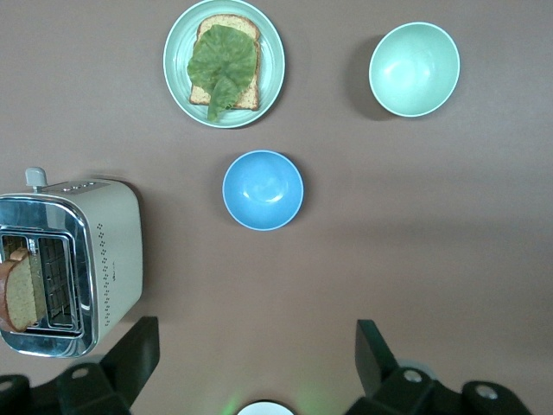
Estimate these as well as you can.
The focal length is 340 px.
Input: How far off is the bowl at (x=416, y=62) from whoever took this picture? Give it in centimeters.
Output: Approximately 53.6 cm
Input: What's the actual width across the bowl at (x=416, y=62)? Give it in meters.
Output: Approximately 0.134 m
